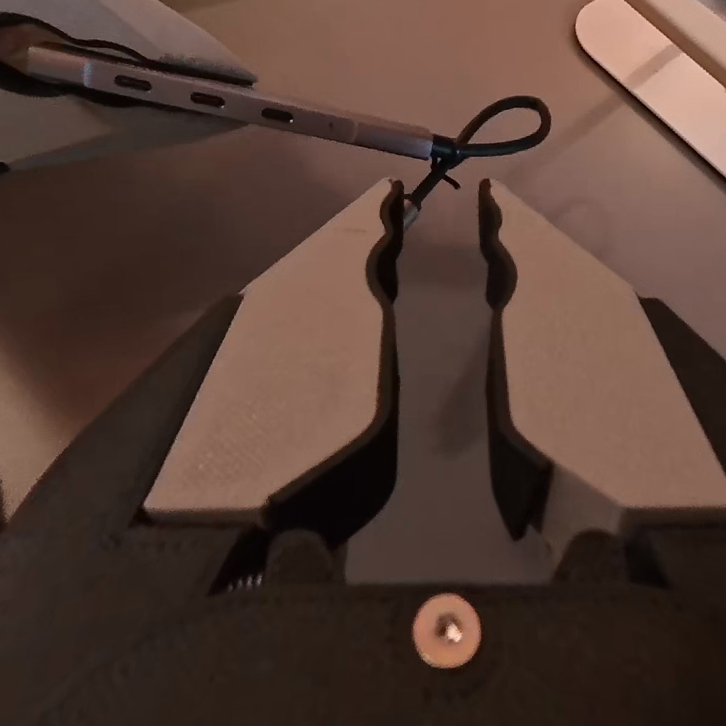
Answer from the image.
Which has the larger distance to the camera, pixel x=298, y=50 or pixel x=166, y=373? pixel x=298, y=50
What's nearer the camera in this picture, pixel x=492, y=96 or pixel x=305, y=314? pixel x=305, y=314
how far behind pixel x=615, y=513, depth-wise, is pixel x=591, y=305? 23 millimeters
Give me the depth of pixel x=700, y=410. 73 millimeters
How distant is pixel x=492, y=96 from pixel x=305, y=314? 220 millimeters
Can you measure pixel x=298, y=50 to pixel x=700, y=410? 264 millimeters
